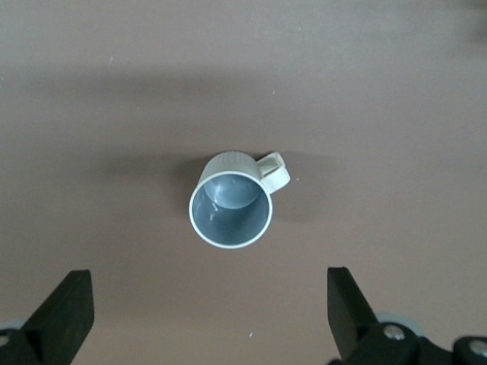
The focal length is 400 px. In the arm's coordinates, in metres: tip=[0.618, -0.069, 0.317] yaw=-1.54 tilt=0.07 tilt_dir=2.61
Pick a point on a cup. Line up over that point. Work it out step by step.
Cup: at (231, 200)
Spot straight below the gripper: (236, 132)
Offset right in the image ≈ -0.006 m
Offset up in the image ≈ -0.085 m
Image right, in the arm's axes = (cos(yaw), sin(yaw)) = (cos(-1.54), sin(-1.54)) = (0.031, -1.000)
Image up, in the arm's axes = (-sin(yaw), cos(yaw)) = (1.000, 0.031)
Move = offset right × image right + offset up × image up = -0.006 × (0.031, -1.000) + (-0.085) × (1.000, 0.031) = (-0.085, 0.003) m
Goal = tip + move = (0.618, -0.069) + (-0.085, 0.003) = (0.533, -0.066) m
Length of the move = √((-0.085)² + 0.003²) = 0.085 m
Lined up before the move (within 0.02 m)? 0.085 ≥ 0.02, so no
